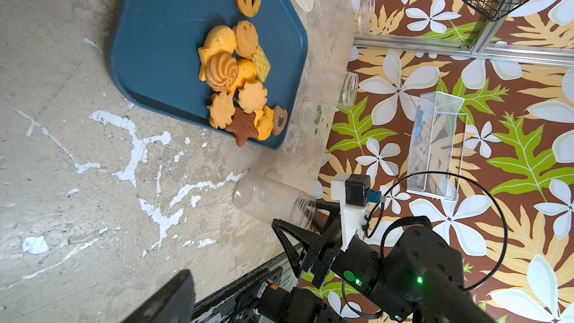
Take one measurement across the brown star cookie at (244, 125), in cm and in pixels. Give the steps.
Real size ≈ 4.5 cm
Edges: (236, 143), (251, 113)
Size in the image = √((251 − 236)² + (143 − 113)²) = 34 px
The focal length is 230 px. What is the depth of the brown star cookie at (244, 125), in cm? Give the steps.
Depth = focal length × real size / size in the image = 230 × 4.5 / 34 = 30.4 cm
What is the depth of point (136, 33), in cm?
19.1
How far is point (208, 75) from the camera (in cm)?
25.3
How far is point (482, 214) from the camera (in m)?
0.672
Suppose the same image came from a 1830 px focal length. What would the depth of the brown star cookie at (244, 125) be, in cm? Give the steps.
Depth = focal length × real size / size in the image = 1830 × 4.5 / 34 = 242.2 cm
